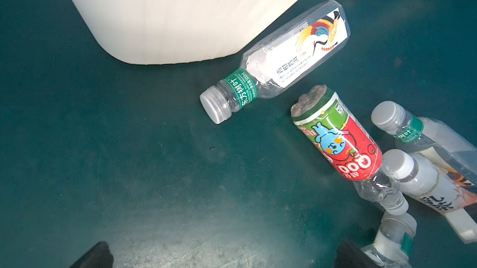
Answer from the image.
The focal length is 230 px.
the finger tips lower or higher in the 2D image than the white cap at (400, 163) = lower
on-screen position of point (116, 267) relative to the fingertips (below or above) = below
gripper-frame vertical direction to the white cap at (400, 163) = down
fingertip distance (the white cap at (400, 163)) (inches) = 14
